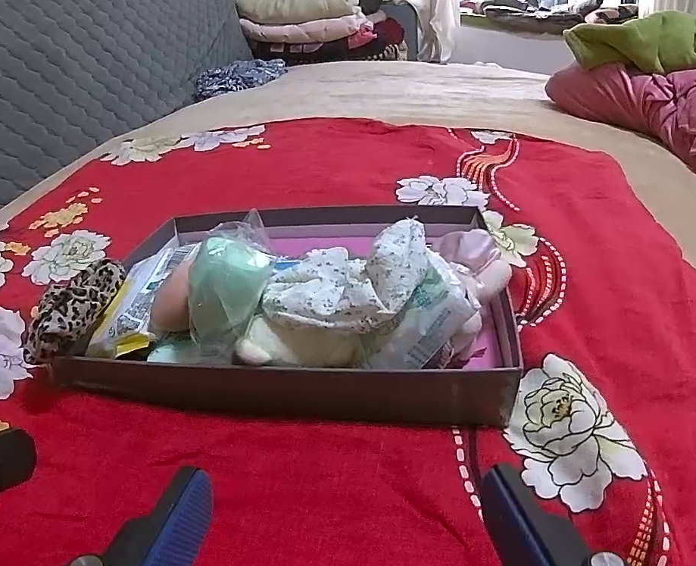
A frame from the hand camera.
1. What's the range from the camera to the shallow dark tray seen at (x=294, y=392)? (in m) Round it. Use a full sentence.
The z-distance from the camera to the shallow dark tray seen at (x=294, y=392) is 0.24 metres.
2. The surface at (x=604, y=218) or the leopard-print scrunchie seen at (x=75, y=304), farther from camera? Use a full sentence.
Of the surface at (x=604, y=218) and the leopard-print scrunchie seen at (x=75, y=304), the one farther from the camera is the surface at (x=604, y=218).
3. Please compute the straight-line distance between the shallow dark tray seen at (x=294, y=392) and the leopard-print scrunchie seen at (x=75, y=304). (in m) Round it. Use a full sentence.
The estimated distance from the leopard-print scrunchie seen at (x=75, y=304) to the shallow dark tray seen at (x=294, y=392) is 0.15 metres.
